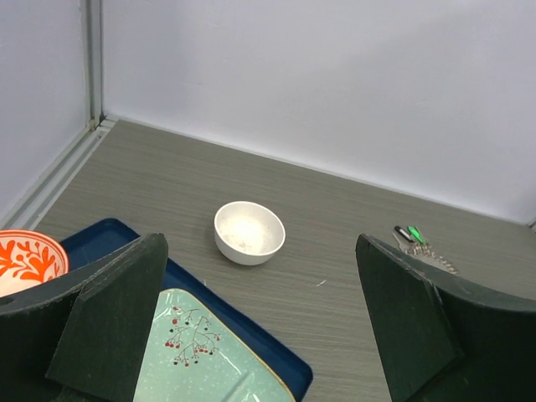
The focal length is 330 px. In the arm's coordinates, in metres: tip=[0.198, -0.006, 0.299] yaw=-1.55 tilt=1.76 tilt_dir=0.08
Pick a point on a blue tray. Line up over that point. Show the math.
Blue tray: at (109, 234)
Spot straight below the gripper: below the picture
Gap right in the picture ≈ -0.147 m
Gap up in the picture ≈ 0.233 m
Picture right, in the arm's axes = (cos(yaw), sin(yaw)) = (cos(-1.55), sin(-1.55)) = (0.021, -1.000)
Picture up, in the arm's axes = (-sin(yaw), cos(yaw)) = (1.000, 0.021)
Move = gap right × picture right + gap up × picture up = -0.147 × (0.021, -1.000) + 0.233 × (1.000, 0.021) = (0.230, 0.152) m
New position = tip + move = (0.198, -0.006) + (0.230, 0.152) = (0.428, 0.146) m
Distance to move = √(0.230² + 0.152²) = 0.276 m
Lined up before moving (within 0.02 m)? 0.276 ≥ 0.02, so no
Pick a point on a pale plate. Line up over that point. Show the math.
Pale plate: at (196, 362)
Spot straight below the gripper: below the picture
Gap right in the picture ≈ 0.003 m
Gap up in the picture ≈ 0.069 m
Picture right, in the arm's axes = (cos(yaw), sin(yaw)) = (cos(-1.55), sin(-1.55)) = (0.021, -1.000)
Picture up, in the arm's axes = (-sin(yaw), cos(yaw)) = (1.000, 0.021)
Move = gap right × picture right + gap up × picture up = 0.003 × (0.021, -1.000) + 0.069 × (1.000, 0.021) = (0.069, -0.002) m
New position = tip + move = (0.198, -0.006) + (0.069, -0.002) = (0.267, -0.008) m
Distance to move = √(0.069² + (-0.002)²) = 0.069 m
Lined up before moving (within 0.02 m)? 0.069 ≥ 0.02, so no
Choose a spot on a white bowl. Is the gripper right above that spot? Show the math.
White bowl: at (248, 230)
Spot straight below the gripper: below the picture
Gap right in the picture ≈ 0.052 m
Gap up in the picture ≈ 0.280 m
Picture right, in the arm's axes = (cos(yaw), sin(yaw)) = (cos(-1.55), sin(-1.55)) = (0.021, -1.000)
Picture up, in the arm's axes = (-sin(yaw), cos(yaw)) = (1.000, 0.021)
Move = gap right × picture right + gap up × picture up = 0.052 × (0.021, -1.000) + 0.280 × (1.000, 0.021) = (0.281, -0.046) m
New position = tip + move = (0.198, -0.006) + (0.281, -0.046) = (0.479, -0.052) m
Distance to move = √(0.281² + (-0.046)²) = 0.285 m
Lined up (within 0.02 m)? 0.285 ≥ 0.02, so no
